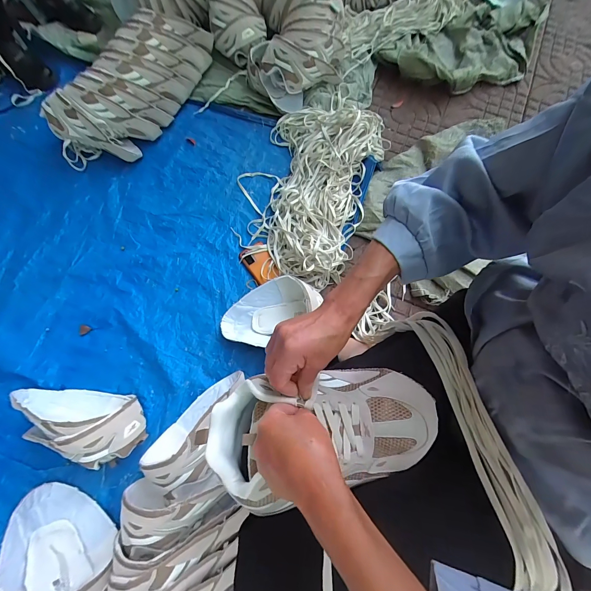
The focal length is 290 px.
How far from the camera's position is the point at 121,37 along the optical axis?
2.673ft

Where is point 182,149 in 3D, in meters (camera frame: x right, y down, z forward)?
(-0.351, -0.456, 0.914)

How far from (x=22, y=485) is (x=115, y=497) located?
194mm

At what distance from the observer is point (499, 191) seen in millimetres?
279

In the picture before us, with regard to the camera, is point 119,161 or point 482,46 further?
point 482,46

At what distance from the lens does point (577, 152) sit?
205mm

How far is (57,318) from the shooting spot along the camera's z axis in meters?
0.758

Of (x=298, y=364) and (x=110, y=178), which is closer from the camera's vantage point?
(x=298, y=364)

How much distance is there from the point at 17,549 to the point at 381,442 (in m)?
0.679

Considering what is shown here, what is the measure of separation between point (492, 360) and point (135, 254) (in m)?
0.838

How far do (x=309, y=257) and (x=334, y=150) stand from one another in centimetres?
33.3

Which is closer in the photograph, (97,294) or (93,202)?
(97,294)

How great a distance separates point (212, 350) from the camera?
0.725m

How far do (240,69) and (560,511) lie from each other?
126.4 cm

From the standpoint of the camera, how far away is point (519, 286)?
349mm

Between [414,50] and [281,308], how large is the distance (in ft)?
3.535

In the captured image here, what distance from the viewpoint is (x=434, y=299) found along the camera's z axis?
746 mm

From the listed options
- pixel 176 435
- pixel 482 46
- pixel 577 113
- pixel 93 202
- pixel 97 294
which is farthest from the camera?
pixel 482 46

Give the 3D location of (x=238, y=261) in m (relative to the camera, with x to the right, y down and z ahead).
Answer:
(-0.153, -0.093, 0.800)

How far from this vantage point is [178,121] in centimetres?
94.7

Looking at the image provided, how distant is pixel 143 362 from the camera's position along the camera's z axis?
0.721 meters

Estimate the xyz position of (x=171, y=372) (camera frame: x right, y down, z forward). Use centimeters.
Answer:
(-29.4, 18.2, 70.2)

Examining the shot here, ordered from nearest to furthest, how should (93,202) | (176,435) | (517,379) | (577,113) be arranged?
1. (577,113)
2. (517,379)
3. (176,435)
4. (93,202)
